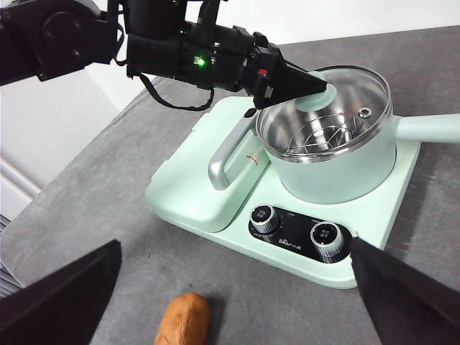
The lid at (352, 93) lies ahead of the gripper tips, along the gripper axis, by 12 in.
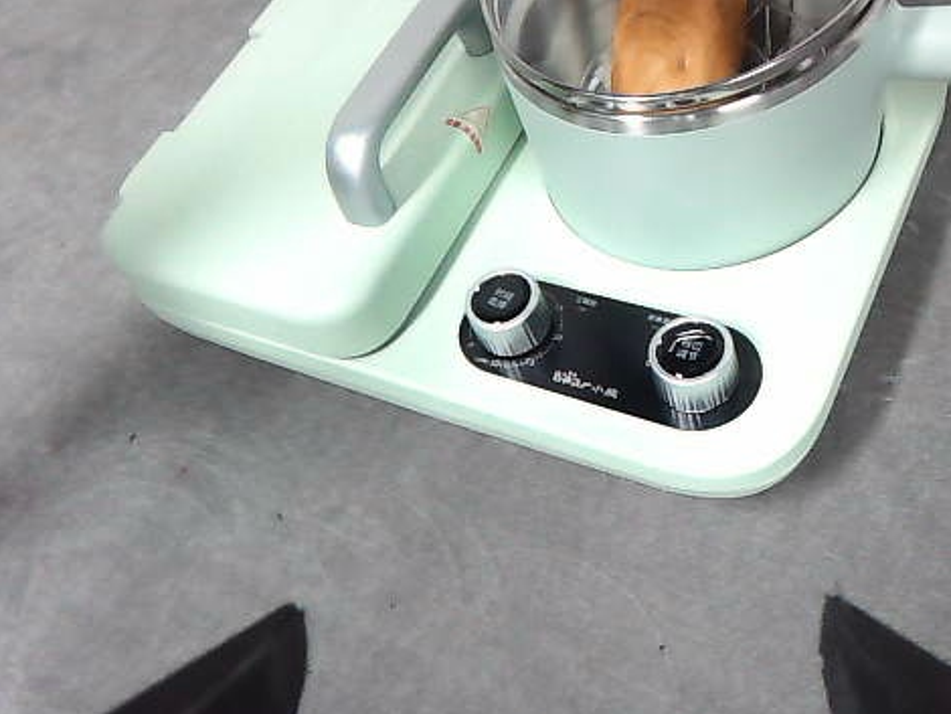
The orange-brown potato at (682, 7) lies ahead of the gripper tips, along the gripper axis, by 11 in.
